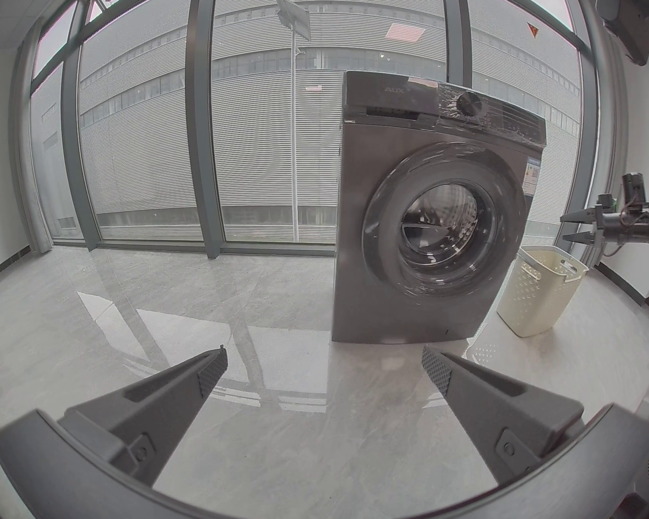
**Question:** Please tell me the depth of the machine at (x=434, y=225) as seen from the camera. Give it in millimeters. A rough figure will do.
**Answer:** 545

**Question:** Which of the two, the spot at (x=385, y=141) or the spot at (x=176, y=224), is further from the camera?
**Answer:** spot at (x=176, y=224)

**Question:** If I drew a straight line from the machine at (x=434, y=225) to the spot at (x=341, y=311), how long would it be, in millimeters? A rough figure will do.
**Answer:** 384

